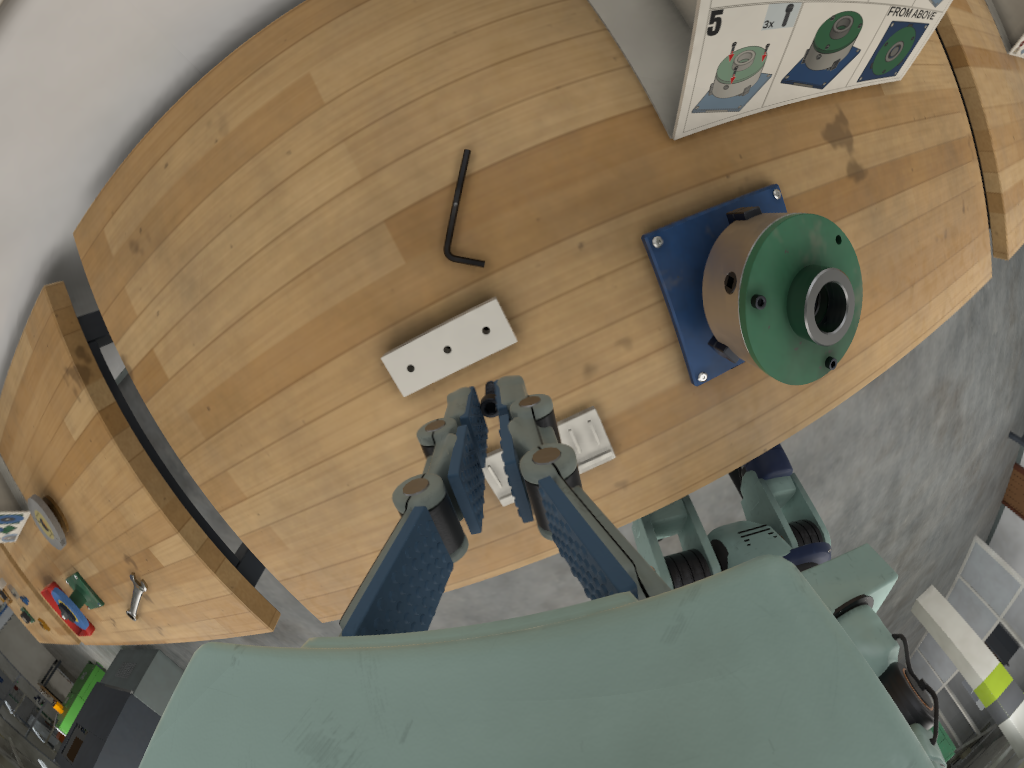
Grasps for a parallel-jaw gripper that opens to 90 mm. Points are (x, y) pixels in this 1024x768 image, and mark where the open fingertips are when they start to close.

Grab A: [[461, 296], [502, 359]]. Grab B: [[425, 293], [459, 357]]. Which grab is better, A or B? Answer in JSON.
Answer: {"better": "A", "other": "finger_hits_object"}

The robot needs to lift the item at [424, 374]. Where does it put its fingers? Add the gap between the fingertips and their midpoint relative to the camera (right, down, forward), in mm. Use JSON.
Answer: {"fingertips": [[431, 314], [465, 376]], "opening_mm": 62, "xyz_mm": [-54, -33, 342]}

